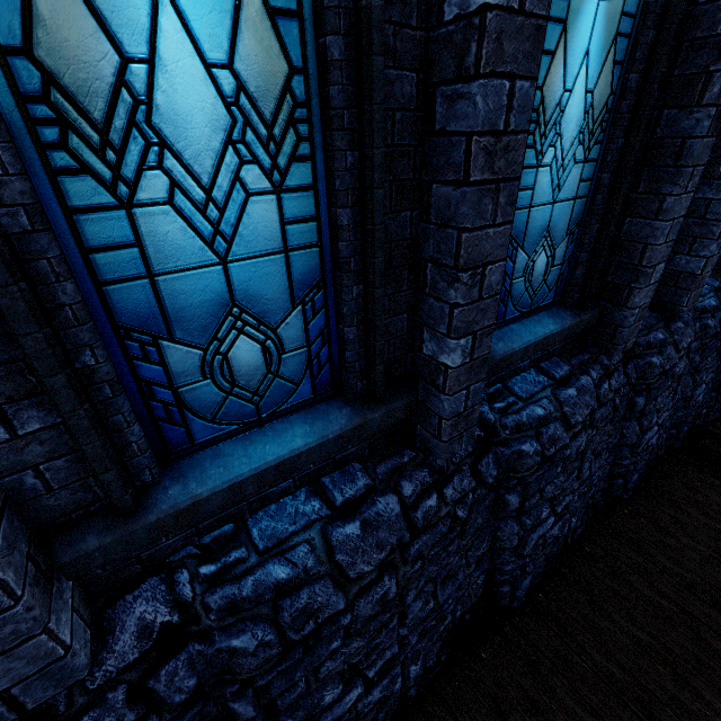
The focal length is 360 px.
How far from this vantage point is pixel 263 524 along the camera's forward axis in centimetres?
265

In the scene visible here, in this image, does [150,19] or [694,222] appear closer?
[150,19]

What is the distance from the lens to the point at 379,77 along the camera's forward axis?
1.79 meters

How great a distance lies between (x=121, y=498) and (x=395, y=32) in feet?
9.35

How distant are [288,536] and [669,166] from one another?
16.0 feet

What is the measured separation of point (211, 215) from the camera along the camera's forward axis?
1796 millimetres

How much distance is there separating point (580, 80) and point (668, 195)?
5.39 ft

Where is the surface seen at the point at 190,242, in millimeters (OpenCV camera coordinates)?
(-844, -586, 1795)

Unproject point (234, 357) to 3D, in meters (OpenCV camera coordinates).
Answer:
(-0.76, -0.02, 2.18)

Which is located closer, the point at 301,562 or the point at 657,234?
the point at 301,562

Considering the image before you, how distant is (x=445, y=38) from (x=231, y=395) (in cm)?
231

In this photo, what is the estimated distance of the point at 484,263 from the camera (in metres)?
2.34

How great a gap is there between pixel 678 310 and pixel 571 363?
2.50 meters

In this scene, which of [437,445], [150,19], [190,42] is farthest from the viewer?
[437,445]

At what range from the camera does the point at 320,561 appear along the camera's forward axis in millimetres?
2654

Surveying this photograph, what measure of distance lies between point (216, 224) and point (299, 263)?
1.65ft

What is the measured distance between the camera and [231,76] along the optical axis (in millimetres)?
1612

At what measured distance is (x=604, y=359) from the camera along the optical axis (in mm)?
4746

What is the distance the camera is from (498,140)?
1.98 meters

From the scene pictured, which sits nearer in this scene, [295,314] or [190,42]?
[190,42]

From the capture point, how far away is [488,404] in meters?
3.86

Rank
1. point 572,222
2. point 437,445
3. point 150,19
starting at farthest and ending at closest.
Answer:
1. point 572,222
2. point 437,445
3. point 150,19

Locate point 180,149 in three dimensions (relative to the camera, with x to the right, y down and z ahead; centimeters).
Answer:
(-81, -95, 162)
